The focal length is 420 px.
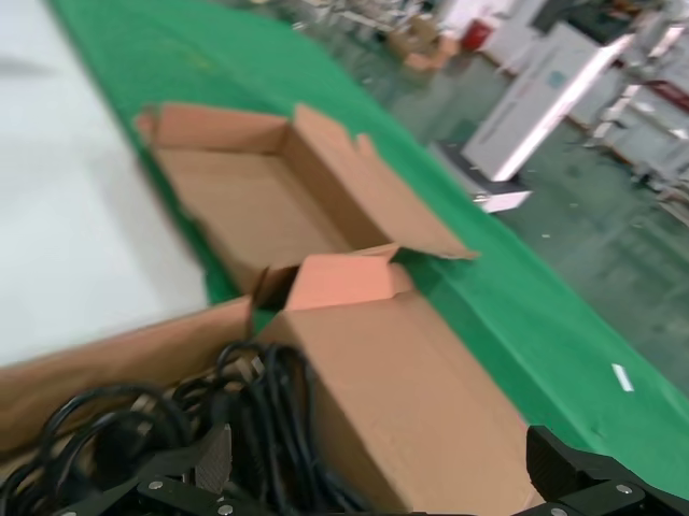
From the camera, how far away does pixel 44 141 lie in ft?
1.36

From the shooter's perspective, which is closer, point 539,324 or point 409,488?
point 409,488

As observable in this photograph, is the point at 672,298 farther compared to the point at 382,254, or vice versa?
the point at 672,298

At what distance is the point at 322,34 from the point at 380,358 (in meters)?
4.43

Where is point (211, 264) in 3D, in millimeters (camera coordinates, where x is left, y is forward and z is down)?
(127, 395, 4)

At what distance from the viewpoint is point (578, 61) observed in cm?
206.0

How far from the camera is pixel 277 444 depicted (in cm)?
27.9

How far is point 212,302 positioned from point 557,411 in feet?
1.26

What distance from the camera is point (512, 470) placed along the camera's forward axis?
382mm

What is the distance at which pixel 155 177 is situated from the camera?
1.478 ft

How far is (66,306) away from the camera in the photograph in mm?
313

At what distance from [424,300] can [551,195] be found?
363.1 cm

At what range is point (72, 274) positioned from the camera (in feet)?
1.09

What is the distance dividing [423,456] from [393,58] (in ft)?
16.29

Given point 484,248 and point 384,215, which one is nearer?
point 384,215

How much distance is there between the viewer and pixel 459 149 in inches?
102.27

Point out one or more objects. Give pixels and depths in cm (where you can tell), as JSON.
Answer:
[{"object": "bare floor", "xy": [452, 102], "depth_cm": 437.2}, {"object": "cords", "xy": [120, 431]}]

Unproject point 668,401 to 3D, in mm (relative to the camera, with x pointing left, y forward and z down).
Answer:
(-460, 597, 202)
